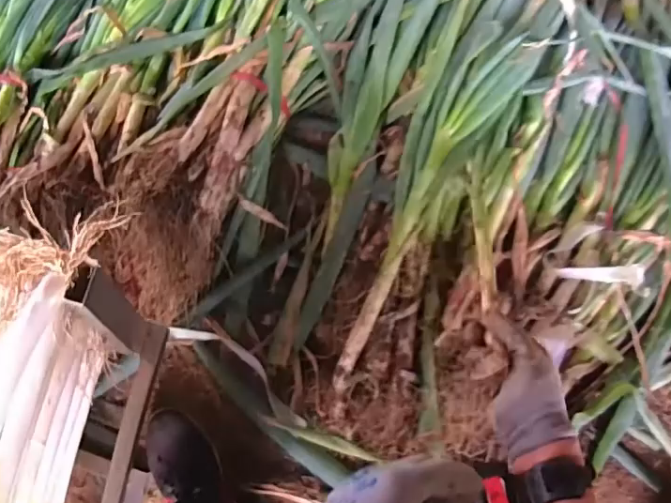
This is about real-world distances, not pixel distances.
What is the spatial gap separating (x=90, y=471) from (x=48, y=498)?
25.5cm

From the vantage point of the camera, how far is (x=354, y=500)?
30.0 cm

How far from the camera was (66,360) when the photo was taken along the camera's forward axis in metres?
0.469

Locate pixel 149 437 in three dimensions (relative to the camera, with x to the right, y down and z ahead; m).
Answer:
(-0.242, 0.235, 0.683)

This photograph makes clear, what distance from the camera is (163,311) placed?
28.11 inches

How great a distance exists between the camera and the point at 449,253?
759 millimetres

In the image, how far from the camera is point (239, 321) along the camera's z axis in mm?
754

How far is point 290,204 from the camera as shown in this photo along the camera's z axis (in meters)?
0.800

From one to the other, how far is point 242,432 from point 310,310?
0.183 meters

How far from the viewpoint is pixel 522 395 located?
1.432 feet

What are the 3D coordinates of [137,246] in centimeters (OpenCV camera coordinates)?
(-26.2, -0.7, 72.9)

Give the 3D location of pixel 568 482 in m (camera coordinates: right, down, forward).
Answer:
(0.169, 0.171, 0.375)

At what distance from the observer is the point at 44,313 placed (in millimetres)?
416

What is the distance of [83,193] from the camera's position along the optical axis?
2.404 feet
